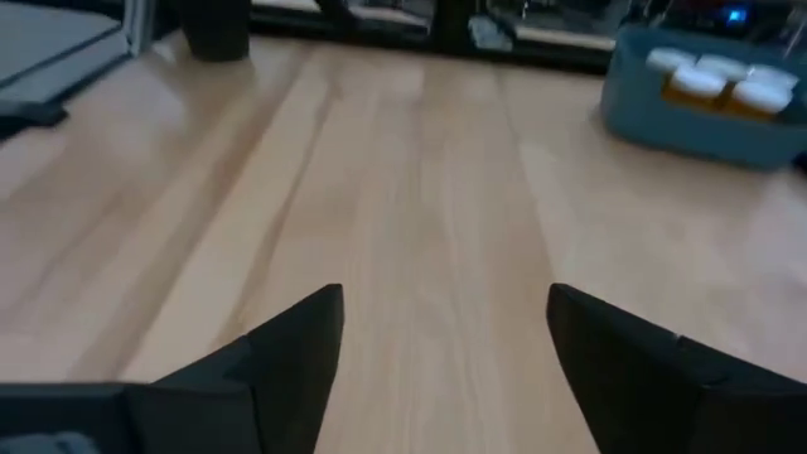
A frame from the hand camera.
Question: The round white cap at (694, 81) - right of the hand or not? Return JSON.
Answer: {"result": true}

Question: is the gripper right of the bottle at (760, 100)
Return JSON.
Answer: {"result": false}

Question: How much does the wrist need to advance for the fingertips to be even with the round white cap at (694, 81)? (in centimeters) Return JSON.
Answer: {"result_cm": 31.8}

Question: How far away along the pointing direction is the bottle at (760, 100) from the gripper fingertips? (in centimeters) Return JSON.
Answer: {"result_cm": 30.1}

